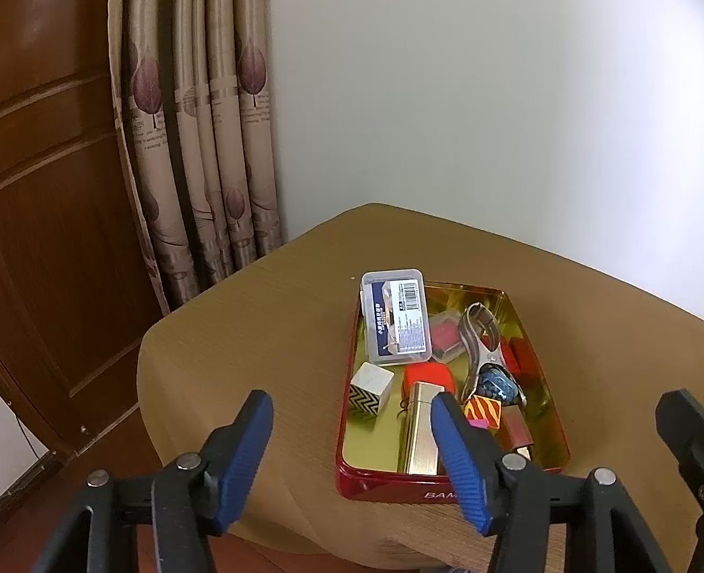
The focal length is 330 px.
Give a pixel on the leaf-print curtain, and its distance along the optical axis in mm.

(207, 152), 733 millimeters

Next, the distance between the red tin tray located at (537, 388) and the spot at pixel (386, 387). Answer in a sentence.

The distance of the red tin tray located at (537, 388) from the spot at pixel (386, 387) is about 144 millimeters.

